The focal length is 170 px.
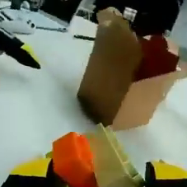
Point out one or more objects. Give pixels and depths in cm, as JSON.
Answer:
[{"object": "block toy", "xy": [92, 185], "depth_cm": 9.7}, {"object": "white table", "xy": [21, 128], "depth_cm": 18.9}]

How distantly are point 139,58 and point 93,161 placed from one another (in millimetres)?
128

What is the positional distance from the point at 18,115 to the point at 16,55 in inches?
4.39

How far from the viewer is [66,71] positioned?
372mm

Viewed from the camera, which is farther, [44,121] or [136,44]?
[44,121]

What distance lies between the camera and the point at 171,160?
0.741 ft

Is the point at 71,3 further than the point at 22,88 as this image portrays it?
Yes

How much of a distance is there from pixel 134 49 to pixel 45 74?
195 millimetres

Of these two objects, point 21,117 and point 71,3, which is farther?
point 71,3

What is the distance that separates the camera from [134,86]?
0.207 m

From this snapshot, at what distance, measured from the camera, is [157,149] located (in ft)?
0.789

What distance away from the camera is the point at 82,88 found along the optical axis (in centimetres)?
28.4

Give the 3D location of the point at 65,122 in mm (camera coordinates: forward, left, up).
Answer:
(229, 37, -39)

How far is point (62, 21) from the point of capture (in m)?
0.756

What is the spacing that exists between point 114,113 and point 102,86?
43mm

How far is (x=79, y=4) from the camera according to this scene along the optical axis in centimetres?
69.9

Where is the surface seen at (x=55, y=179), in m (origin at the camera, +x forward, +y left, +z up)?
(0.098, 0.024, -0.055)

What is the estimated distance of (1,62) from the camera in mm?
305
